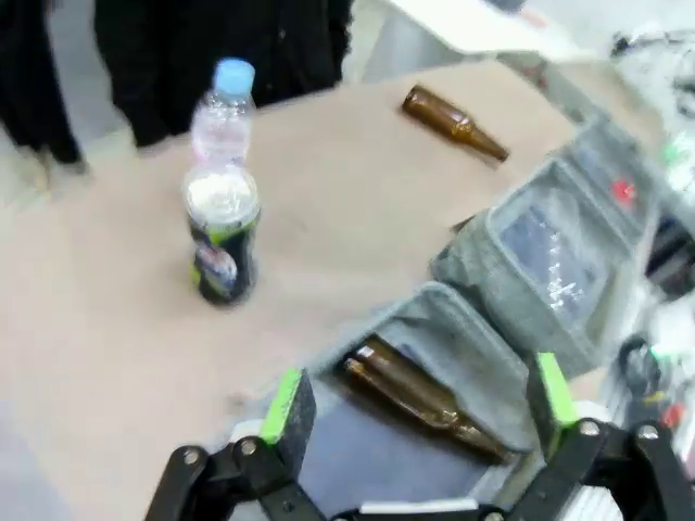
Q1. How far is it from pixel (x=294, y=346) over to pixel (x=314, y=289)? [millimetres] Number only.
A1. 69

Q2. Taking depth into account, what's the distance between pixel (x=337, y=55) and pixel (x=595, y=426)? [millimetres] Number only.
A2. 750

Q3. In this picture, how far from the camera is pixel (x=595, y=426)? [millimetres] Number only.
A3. 82

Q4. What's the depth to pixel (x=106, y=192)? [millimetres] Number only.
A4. 405

